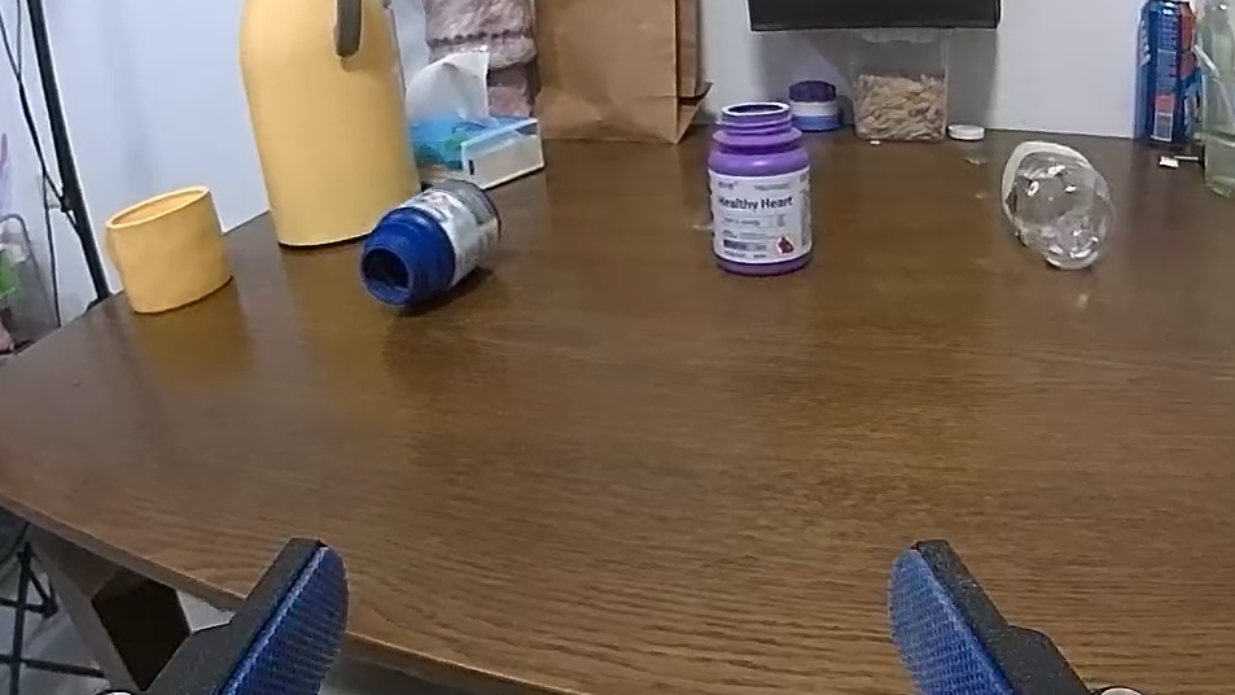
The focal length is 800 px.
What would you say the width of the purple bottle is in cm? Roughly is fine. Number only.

6

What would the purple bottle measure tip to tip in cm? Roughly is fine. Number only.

10

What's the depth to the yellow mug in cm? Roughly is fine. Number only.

54

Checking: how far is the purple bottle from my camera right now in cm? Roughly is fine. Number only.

45

